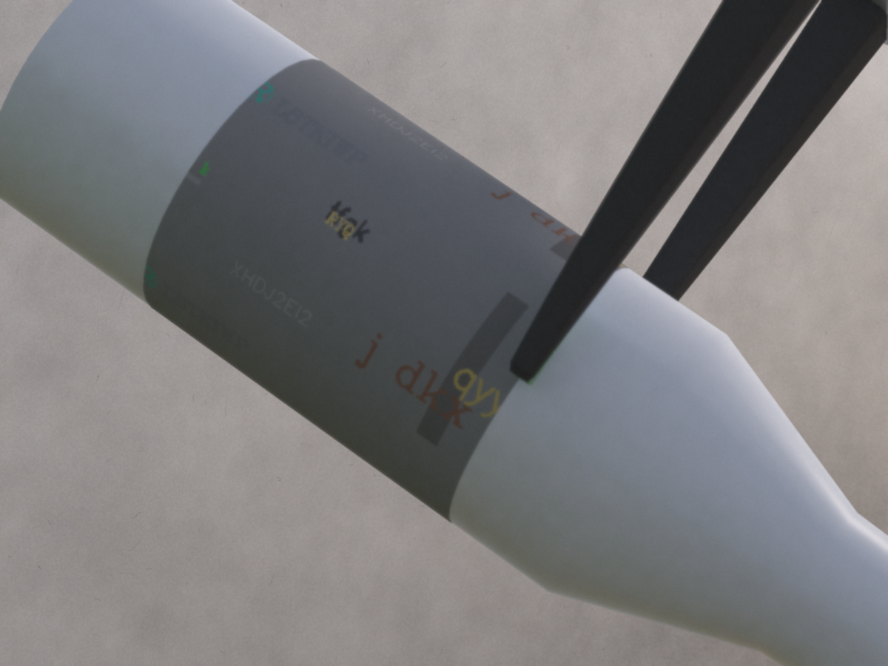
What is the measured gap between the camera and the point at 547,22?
833mm

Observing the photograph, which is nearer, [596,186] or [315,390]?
[315,390]

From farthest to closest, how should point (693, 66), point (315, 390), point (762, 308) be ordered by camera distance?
point (762, 308), point (315, 390), point (693, 66)

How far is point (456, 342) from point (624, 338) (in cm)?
3.1

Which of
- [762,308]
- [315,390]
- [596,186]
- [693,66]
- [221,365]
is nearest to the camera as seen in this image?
[693,66]

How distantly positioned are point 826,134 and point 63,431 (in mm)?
337

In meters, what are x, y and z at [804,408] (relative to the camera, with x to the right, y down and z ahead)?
(0.142, 0.030, 0.949)

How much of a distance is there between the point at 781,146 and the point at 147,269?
13.4 cm

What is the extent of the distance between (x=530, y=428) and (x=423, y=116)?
38.2 cm

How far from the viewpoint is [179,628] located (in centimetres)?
78.9

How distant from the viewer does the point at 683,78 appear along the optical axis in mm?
419

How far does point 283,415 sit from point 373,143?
1.138ft

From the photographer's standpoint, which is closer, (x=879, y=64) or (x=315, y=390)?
(x=315, y=390)

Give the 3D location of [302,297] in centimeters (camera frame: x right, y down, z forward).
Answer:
(-2.6, -0.7, 45.0)

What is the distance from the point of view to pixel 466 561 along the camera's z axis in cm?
85.8

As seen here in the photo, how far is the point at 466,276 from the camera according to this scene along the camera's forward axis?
445 millimetres

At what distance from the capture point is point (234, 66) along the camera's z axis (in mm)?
463

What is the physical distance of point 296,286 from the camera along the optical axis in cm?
45.0

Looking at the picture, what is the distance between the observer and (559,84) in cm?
84.1

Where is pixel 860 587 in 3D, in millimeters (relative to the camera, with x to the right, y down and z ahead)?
(76, 46, 438)

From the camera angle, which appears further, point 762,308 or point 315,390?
point 762,308

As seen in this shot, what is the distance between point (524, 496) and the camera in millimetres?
441
